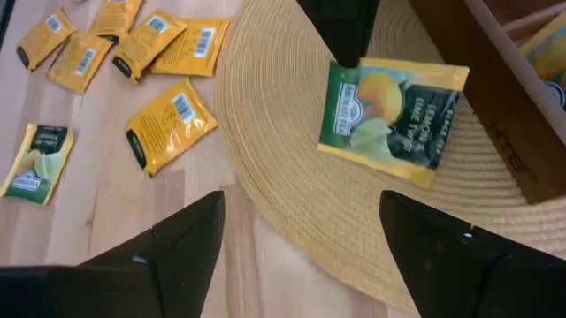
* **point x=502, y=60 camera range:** 13.9 cm
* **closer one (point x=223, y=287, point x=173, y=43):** Point x=223, y=287
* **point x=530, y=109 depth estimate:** 13.3 cm
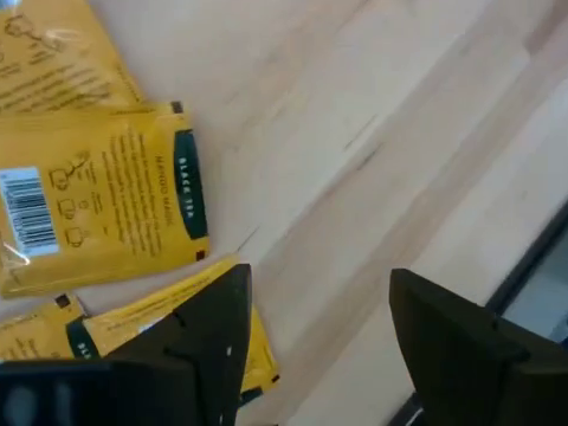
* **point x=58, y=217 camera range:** 13.5 cm
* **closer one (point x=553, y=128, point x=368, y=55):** Point x=368, y=55
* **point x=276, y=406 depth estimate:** 19.7 cm
